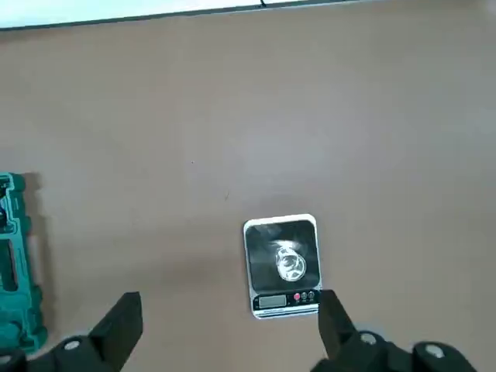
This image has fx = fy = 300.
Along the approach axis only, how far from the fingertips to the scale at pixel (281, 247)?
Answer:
~16.7 in
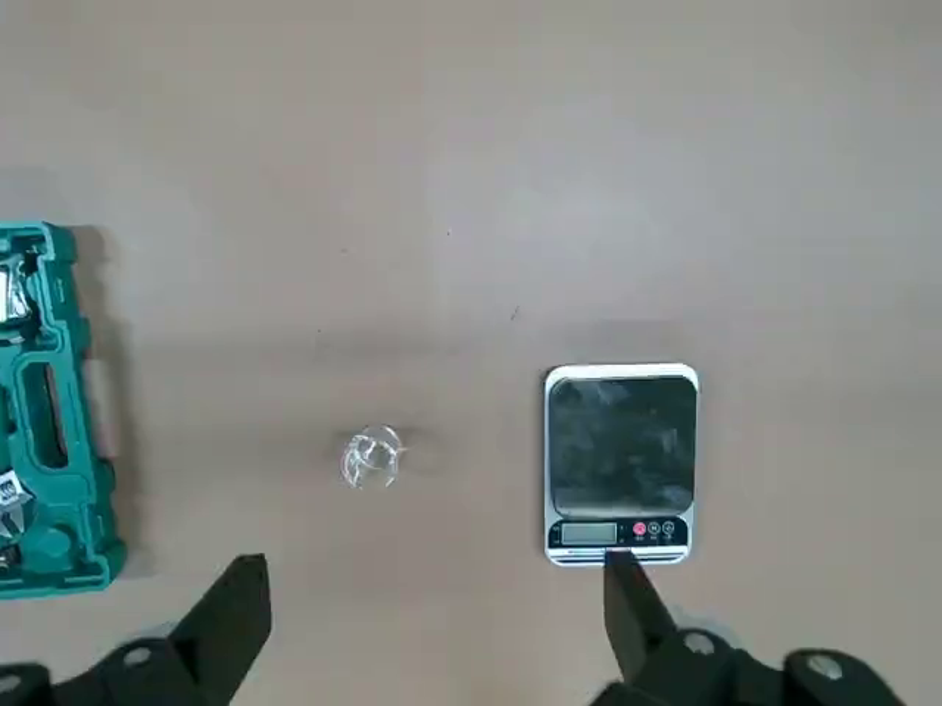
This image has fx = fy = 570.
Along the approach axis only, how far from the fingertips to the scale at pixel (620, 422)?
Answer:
~14.6 in
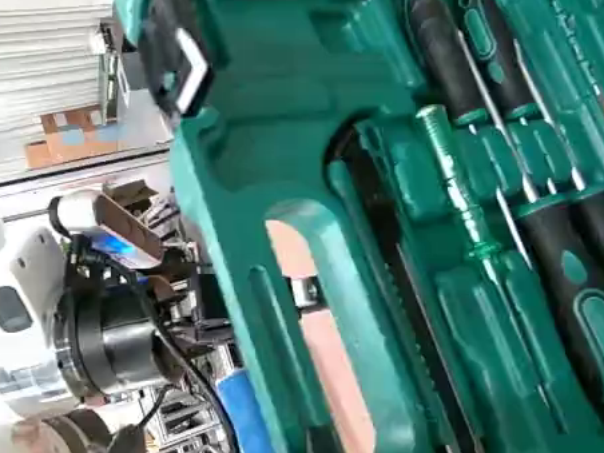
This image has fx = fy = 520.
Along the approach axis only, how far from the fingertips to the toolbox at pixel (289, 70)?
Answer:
~2.1 in
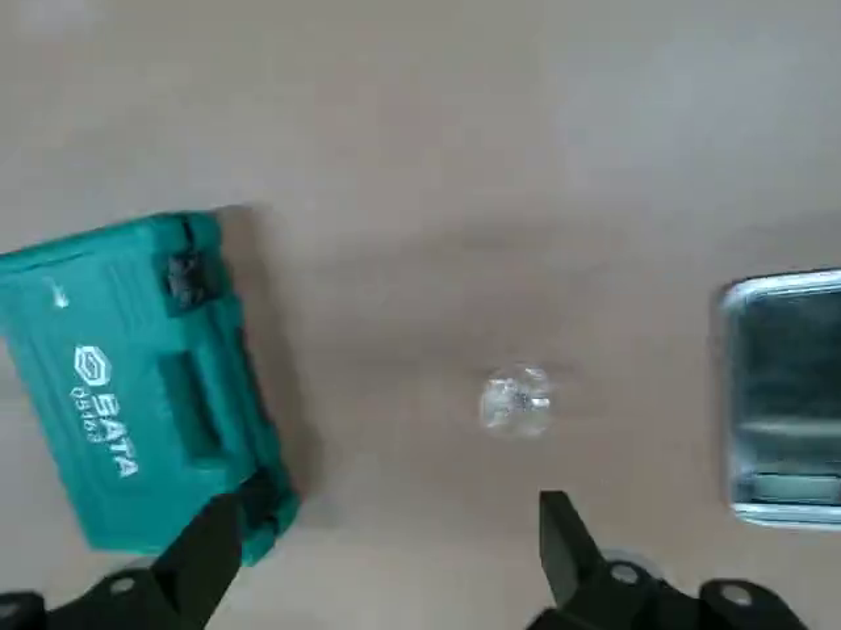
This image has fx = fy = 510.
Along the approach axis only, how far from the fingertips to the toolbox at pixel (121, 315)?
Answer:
~12.2 in
